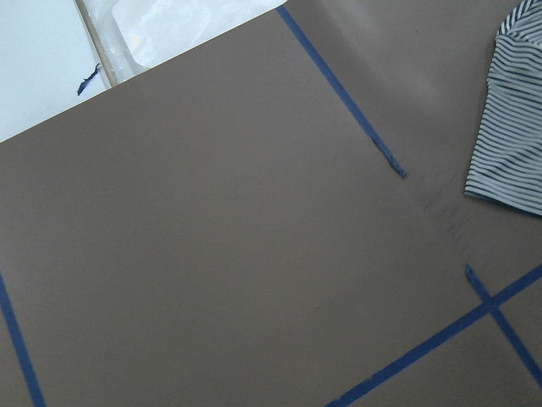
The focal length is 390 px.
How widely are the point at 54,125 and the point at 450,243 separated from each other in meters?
0.439

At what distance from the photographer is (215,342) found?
0.369 metres

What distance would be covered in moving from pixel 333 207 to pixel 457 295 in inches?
5.72

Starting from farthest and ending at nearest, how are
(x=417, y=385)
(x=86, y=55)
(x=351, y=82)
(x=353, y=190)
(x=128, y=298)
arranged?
(x=86, y=55)
(x=351, y=82)
(x=353, y=190)
(x=128, y=298)
(x=417, y=385)

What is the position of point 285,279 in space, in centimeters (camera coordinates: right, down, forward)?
(1.4, 7.2, 38.5)

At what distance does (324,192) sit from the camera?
1.344ft

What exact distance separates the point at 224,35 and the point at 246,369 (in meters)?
0.369

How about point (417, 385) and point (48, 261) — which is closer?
point (417, 385)

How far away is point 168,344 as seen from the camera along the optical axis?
1.212ft

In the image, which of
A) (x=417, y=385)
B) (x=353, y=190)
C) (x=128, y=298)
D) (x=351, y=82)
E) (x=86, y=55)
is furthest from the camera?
(x=86, y=55)

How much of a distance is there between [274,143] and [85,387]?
0.298m

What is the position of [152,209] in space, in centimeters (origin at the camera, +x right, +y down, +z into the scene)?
(-12.3, 0.4, 40.7)

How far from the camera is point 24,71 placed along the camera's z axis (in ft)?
1.830

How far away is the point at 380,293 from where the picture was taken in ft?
1.245

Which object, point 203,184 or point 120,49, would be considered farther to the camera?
point 120,49

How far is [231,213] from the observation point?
40.5cm

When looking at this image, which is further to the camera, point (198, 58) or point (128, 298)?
point (198, 58)

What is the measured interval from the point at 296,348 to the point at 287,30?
356 millimetres

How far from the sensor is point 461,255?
0.389 meters

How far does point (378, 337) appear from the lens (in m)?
0.368

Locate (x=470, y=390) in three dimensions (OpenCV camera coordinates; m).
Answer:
(0.179, 0.166, 0.353)

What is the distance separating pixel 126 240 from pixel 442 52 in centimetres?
40.8

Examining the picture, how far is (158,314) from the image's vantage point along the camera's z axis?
14.86 inches
